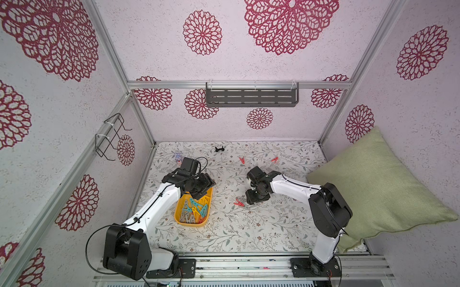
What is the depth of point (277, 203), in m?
0.956
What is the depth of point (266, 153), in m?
1.186
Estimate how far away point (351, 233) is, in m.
0.738
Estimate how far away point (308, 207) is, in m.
0.940
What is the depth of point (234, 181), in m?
1.040
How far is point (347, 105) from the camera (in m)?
1.025
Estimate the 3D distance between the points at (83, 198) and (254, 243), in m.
0.737
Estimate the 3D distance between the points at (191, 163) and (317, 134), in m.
0.985
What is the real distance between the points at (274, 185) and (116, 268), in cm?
51.6
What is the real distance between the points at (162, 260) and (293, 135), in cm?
107.8
